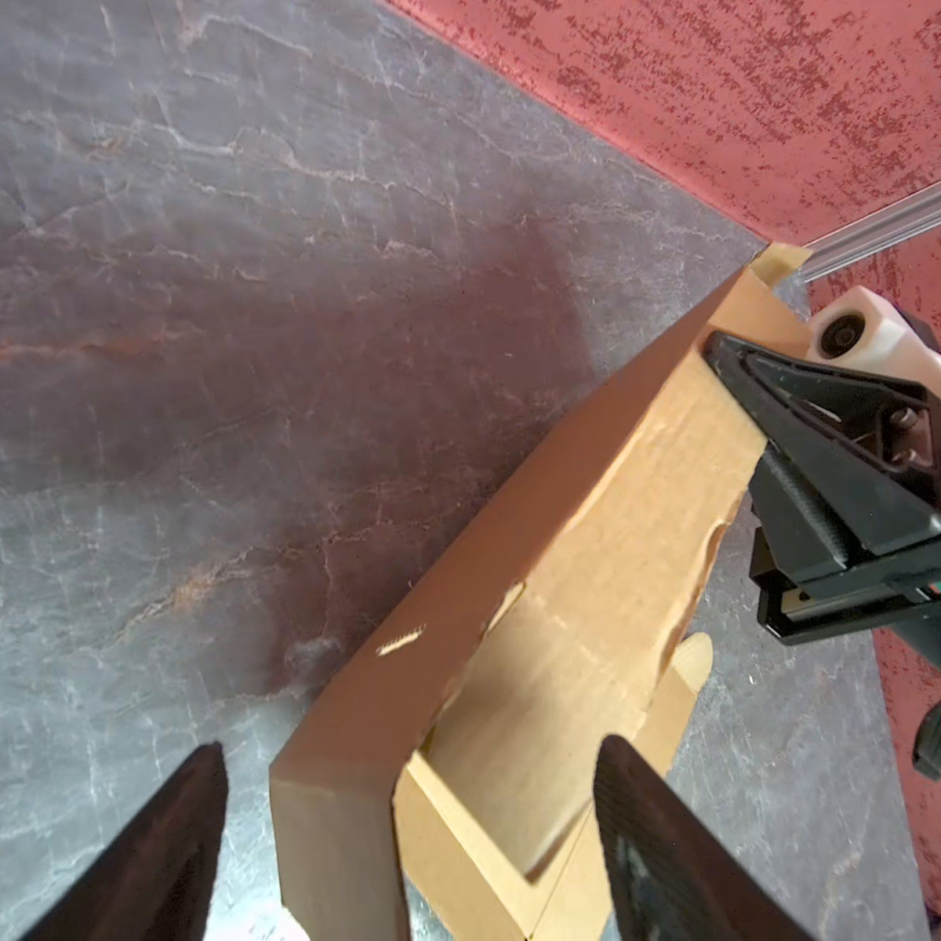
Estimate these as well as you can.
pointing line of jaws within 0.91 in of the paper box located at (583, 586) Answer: No.
